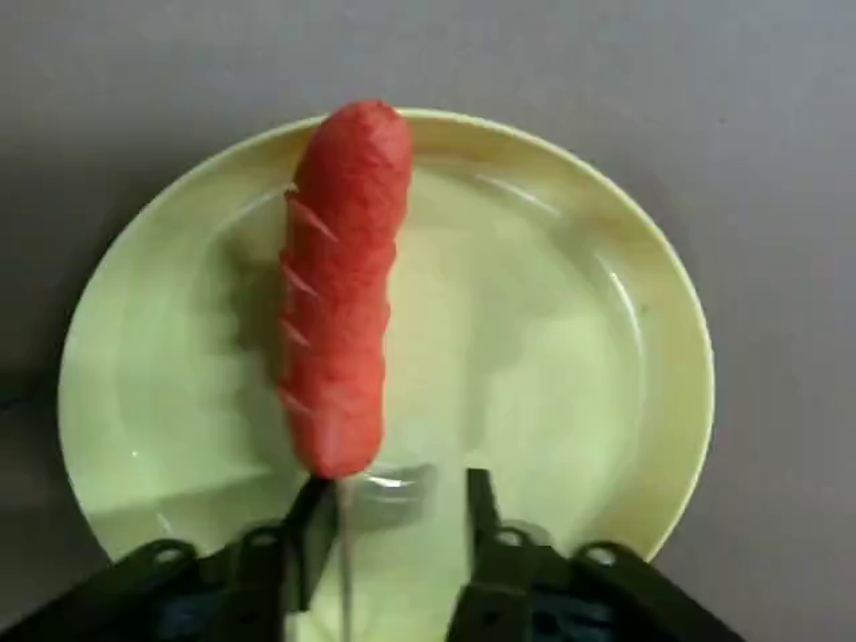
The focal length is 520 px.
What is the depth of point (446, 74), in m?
0.133
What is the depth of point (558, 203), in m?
0.144
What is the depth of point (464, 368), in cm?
16.0
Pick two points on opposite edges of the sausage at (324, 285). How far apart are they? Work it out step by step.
Actual size ≈ 2.3 cm
Edge pixels: (283, 281), (386, 293)
Size in the image = √((386 - 283)² + (293 - 281)²) = 104 px
